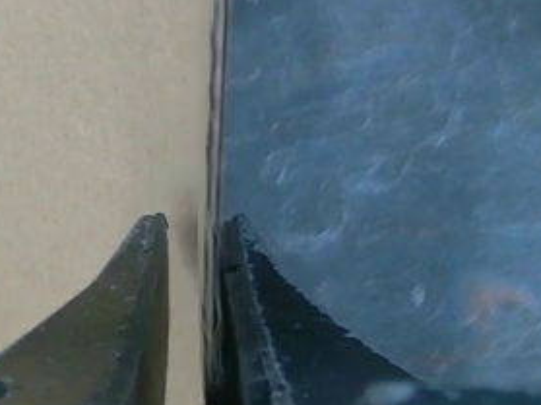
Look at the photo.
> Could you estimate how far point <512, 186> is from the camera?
Point <512, 186> has a depth from the camera of 27.0 cm.
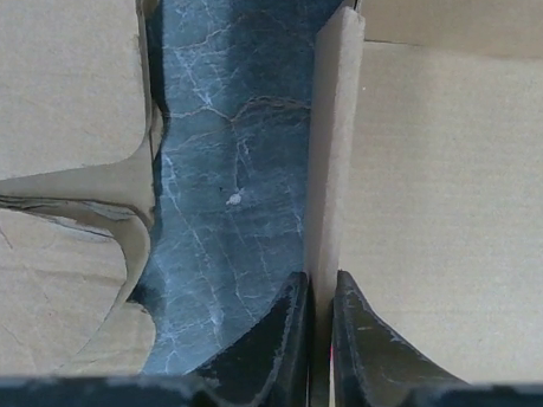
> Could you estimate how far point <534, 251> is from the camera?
Point <534, 251> has a depth from the camera of 18.6 cm.
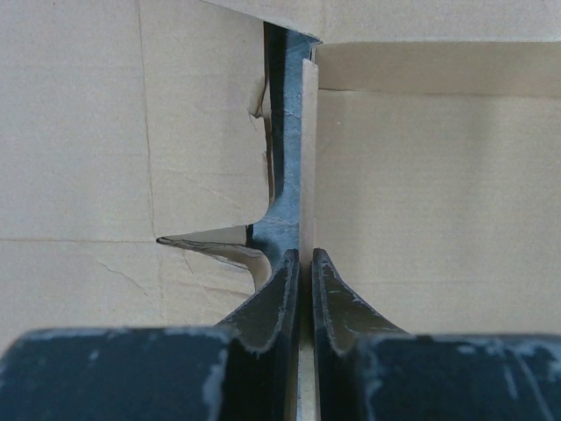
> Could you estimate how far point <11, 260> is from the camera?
Point <11, 260> has a depth from the camera of 19.8 cm.
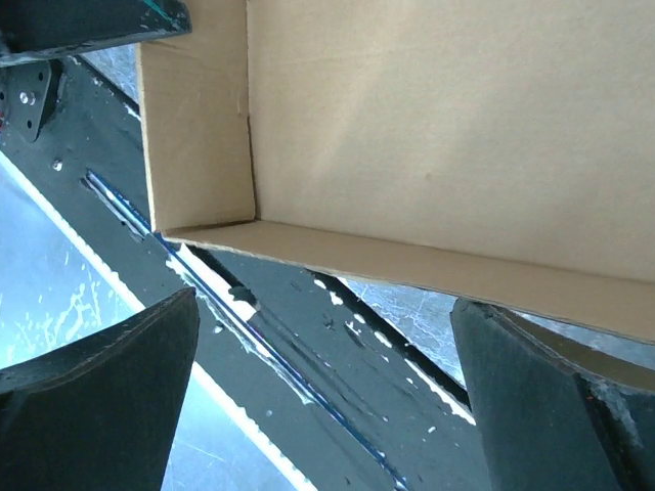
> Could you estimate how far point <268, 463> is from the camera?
Point <268, 463> has a depth from the camera of 29.0 cm.
